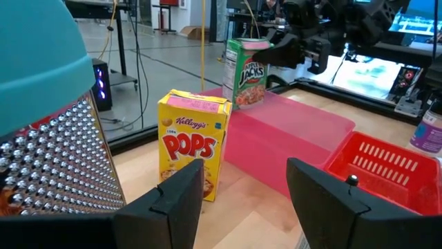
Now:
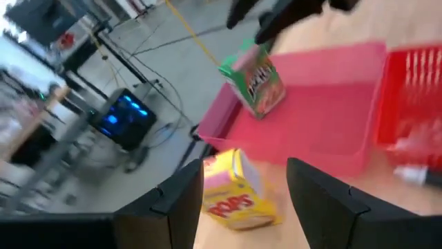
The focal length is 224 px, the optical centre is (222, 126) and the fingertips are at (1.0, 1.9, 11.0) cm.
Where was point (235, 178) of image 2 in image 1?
[221, 112]
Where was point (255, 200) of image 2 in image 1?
[215, 152]
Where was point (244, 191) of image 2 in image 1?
[215, 134]
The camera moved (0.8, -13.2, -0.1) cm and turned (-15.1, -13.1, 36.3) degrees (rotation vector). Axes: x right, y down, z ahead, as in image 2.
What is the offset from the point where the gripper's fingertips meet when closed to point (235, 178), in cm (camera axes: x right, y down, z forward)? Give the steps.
In image 1: (221, 112)
Lens distortion: small
Corrected for the turn = (221, 112) rotated by (15.1, 13.1, -36.3) degrees = (243, 40)
Disparity in y = 40 - 178 = -138 px
Pixels from centre = 40 - 126 = -86 px
Depth = (focal length · move down - pixels from centre · move ahead) / disparity = (224 · (-13.2) - (-86) · (-0.1)) / (-138) = (-2956.8 - 8.6) / (-138) = -2965.4 / (-138) = 21.5 cm
Right of the camera = (x - centre x) · depth / focal length = (235 - 222) · 21.5 / 224 = 1.2 cm
Down from the camera = (y - centre y) · depth / focal length = (178 - 126) · 21.5 / 224 = 5.0 cm
From the fingertips = (right, down, depth) - fingertips = (1.2, 5.0, 21.5) - (1.0, 1.9, 11.0) = (0.2, 3.1, 10.5) cm
Between the fingers? no
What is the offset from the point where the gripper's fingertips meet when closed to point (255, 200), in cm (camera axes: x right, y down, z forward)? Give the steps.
In image 1: (215, 152)
Lens distortion: small
Corrected for the turn = (215, 152) rotated by (15.1, 13.1, -36.3) degrees = (262, 79)
Disparity in y = 79 - 200 = -121 px
Pixels from centre = 79 - 126 = -47 px
Depth = (focal length · move down - pixels from centre · move ahead) / disparity = (224 · (-13.2) - (-47) · (-0.1)) / (-121) = (-2956.8 - 4.7) / (-121) = -2961.5 / (-121) = 24.5 cm
Right of the camera = (x - centre x) · depth / focal length = (255 - 222) · 24.5 / 224 = 3.6 cm
Down from the camera = (y - centre y) · depth / focal length = (200 - 126) · 24.5 / 224 = 8.1 cm
From the fingertips = (right, down, depth) - fingertips = (3.6, 8.1, 24.5) - (1.0, 1.9, 11.0) = (2.6, 6.2, 13.5) cm
Between the fingers? no
